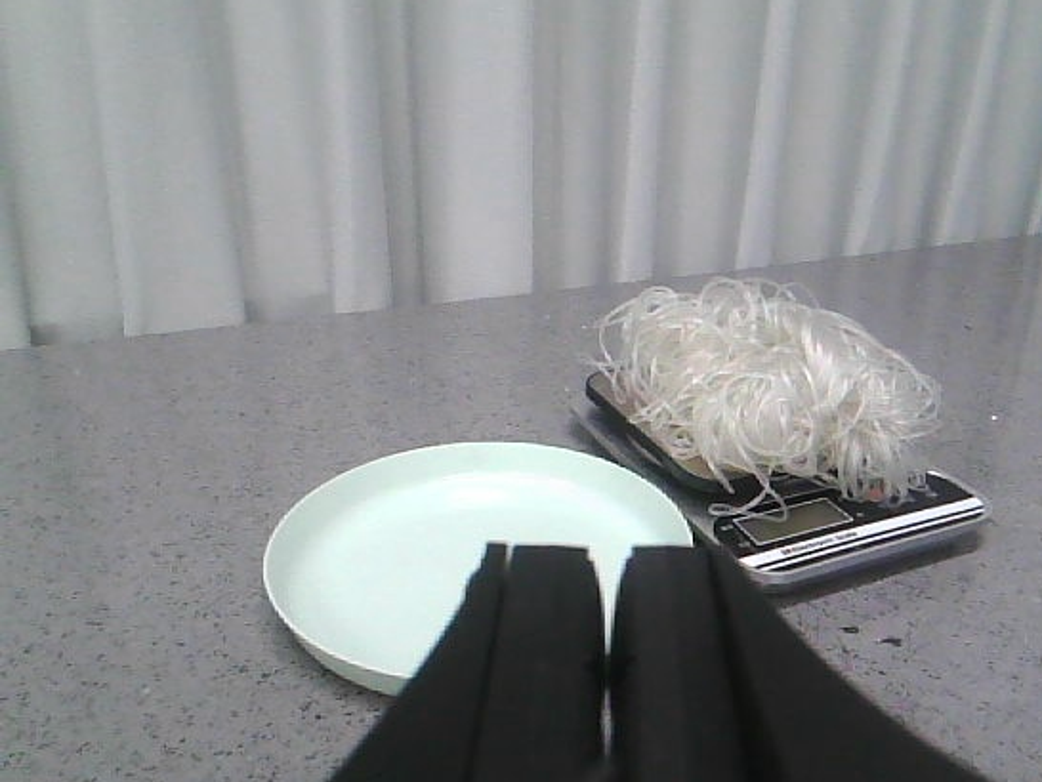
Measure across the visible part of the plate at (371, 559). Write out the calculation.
Actual size ≈ 18.3 cm
Edges: (273, 607), (668, 498)
Size in pixels = √((668 - 273)² + (607 - 498)²) = 410 px
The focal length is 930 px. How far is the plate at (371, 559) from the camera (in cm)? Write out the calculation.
Depth = focal length × actual size / size in pixels = 930 × 18.3 / 410 = 41.5 cm
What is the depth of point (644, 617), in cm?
10.1
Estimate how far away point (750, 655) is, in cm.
8.8
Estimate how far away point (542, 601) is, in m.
0.101
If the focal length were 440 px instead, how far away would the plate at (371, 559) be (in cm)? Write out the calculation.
Depth = focal length × actual size / size in pixels = 440 × 18.3 / 410 = 19.6 cm
